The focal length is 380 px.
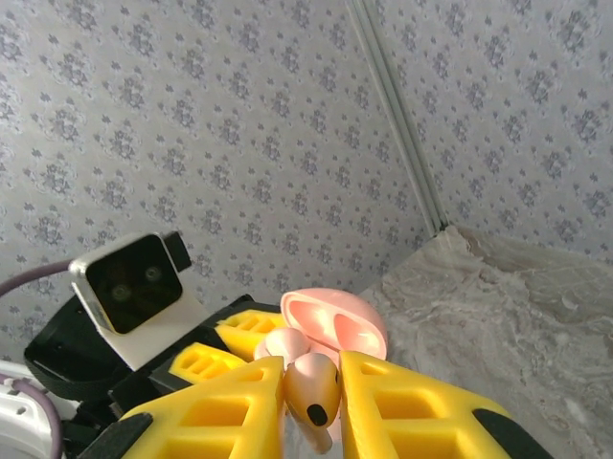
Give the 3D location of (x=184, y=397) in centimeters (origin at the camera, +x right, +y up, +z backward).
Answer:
(-2.3, -3.1, -6.9)

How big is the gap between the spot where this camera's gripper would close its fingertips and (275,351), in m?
0.046

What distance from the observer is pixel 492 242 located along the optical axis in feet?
2.517

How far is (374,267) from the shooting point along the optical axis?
0.905 meters

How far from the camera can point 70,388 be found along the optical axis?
0.224 metres

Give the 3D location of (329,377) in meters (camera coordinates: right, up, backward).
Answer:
(0.005, -0.032, -0.080)

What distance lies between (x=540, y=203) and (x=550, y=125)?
0.152 meters

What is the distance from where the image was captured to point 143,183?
0.656 m

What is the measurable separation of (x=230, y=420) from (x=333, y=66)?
0.787m

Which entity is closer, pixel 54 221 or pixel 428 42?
pixel 54 221

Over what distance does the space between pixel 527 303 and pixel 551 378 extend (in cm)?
14.3

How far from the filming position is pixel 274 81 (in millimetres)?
718

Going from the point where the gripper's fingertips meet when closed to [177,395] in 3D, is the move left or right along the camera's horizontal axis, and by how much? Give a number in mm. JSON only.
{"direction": "left", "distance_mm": 26}

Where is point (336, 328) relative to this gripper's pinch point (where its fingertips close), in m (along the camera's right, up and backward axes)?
(0.009, -0.001, -0.043)

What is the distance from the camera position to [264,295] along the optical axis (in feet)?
2.613

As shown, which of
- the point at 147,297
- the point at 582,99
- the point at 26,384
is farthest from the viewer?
the point at 582,99

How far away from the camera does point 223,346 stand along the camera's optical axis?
19.1 centimetres

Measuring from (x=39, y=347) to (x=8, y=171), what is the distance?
1.584ft

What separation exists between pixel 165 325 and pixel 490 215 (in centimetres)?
75.6

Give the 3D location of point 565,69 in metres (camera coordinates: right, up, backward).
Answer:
(0.356, 0.222, -0.511)

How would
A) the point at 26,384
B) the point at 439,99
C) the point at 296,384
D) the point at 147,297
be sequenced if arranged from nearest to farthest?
the point at 296,384, the point at 147,297, the point at 26,384, the point at 439,99

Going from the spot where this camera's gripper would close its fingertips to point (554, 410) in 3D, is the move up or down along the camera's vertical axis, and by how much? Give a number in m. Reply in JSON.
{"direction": "down", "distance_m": 0.182}

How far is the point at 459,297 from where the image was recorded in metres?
0.674

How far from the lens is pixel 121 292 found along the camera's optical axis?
0.598ft

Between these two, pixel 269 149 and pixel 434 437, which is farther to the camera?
pixel 269 149

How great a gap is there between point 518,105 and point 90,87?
692mm

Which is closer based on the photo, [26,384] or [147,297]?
[147,297]
